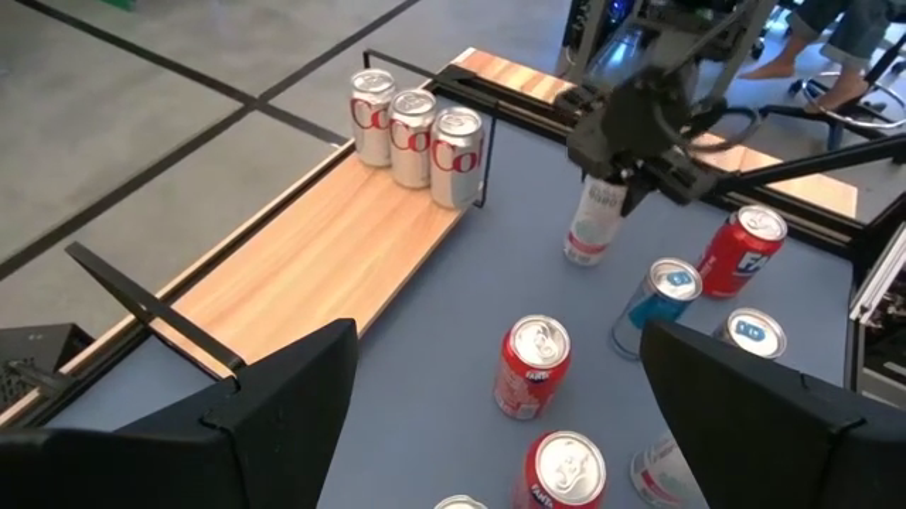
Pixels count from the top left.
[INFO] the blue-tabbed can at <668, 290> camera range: 454 millimeters
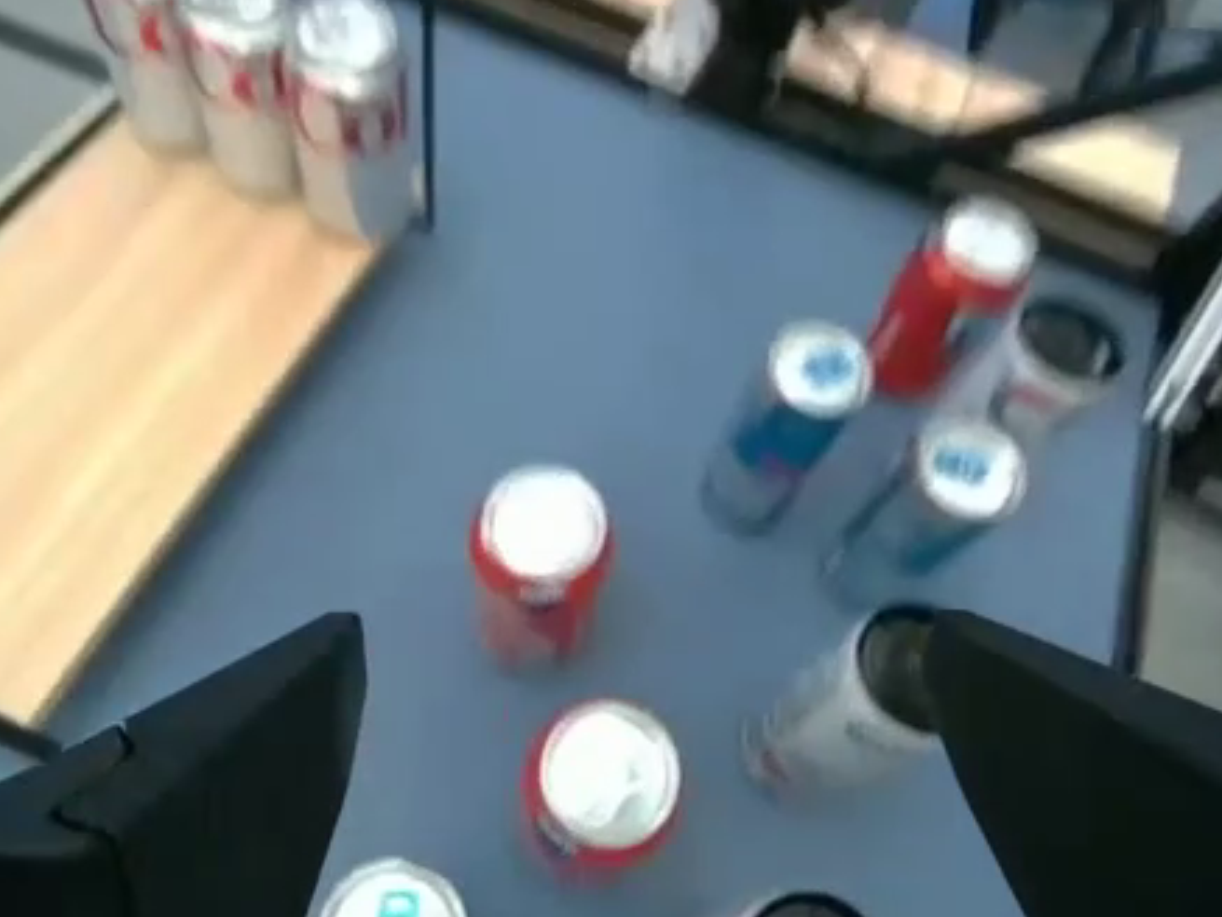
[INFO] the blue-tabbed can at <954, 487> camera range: 425 millimeters
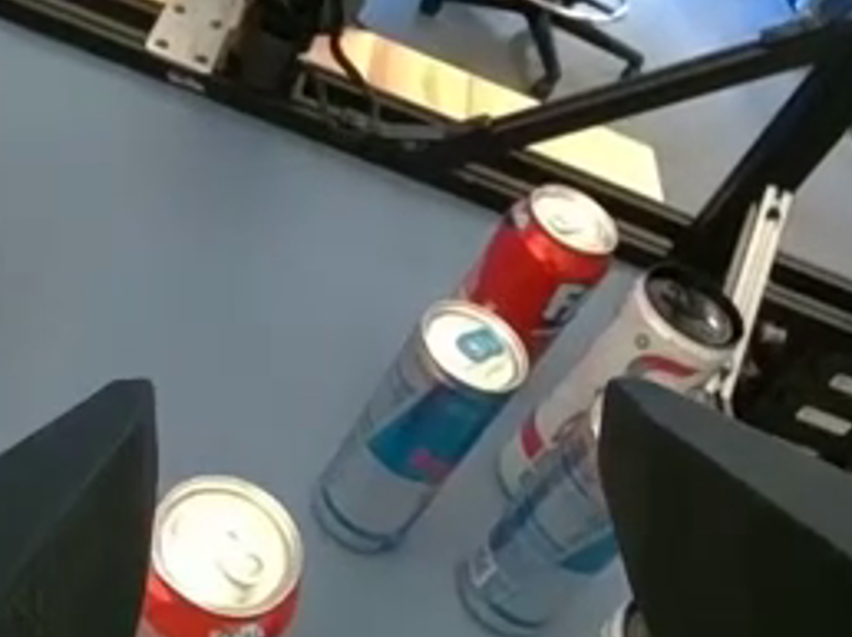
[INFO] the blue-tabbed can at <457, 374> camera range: 470 millimeters
